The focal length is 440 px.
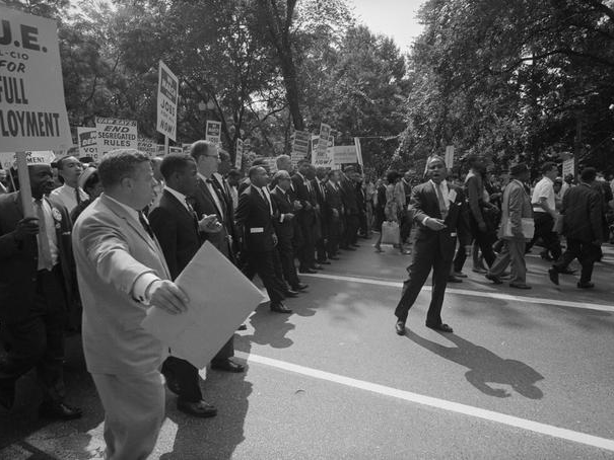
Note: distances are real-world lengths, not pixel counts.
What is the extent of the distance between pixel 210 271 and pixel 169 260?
5.50 feet

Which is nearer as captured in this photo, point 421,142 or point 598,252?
point 598,252

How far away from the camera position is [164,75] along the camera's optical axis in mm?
6014

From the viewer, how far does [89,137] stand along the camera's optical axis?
1028 centimetres

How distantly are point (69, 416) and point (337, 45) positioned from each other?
21.2m

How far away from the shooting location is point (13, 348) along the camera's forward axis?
3416 mm

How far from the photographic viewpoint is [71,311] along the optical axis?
13.8 ft

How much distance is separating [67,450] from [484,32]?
47.0 ft

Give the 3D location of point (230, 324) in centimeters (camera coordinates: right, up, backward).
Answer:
(-36, -45, -211)

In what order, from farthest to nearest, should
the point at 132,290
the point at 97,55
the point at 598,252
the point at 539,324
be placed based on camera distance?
the point at 97,55 → the point at 598,252 → the point at 539,324 → the point at 132,290

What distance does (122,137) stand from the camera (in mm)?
8131

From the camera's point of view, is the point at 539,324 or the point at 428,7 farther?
the point at 428,7

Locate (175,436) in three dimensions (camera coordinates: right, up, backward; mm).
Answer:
(-936, -1467, -3173)

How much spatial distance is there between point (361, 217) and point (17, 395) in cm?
1026

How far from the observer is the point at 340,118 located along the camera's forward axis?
30605 millimetres

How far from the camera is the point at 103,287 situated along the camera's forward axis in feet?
7.04

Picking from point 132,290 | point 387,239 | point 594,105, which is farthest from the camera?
point 594,105

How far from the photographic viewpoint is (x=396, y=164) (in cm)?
3128

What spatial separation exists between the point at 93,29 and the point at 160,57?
290 inches

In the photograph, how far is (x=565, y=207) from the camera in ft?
24.4

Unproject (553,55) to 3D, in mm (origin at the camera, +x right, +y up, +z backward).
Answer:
(8590, 6097, -15198)

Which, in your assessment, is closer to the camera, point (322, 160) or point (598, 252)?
point (598, 252)

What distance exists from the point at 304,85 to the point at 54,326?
19.3m
